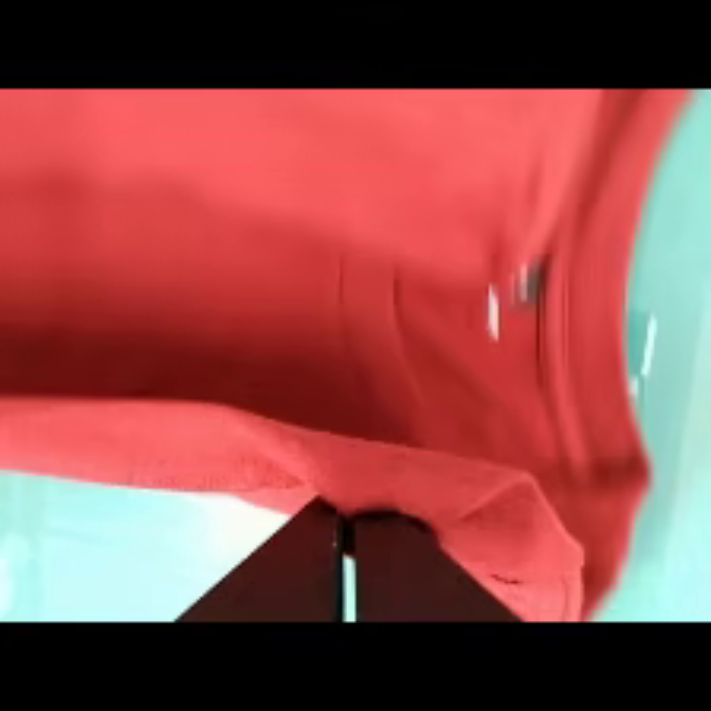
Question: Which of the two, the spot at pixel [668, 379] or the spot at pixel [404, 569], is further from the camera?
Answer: The spot at pixel [668, 379] is more distant.

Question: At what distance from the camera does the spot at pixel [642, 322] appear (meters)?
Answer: It's roughly 0.260 m from the lens.

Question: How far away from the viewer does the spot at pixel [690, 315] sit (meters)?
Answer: The spot at pixel [690, 315] sits about 0.259 m away.

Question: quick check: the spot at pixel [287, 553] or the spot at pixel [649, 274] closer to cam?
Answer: The spot at pixel [287, 553].

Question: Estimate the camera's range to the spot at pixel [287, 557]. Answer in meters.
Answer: The camera is 0.125 m from the spot at pixel [287, 557].

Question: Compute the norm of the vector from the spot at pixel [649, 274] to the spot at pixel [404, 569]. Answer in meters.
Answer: approx 0.185 m

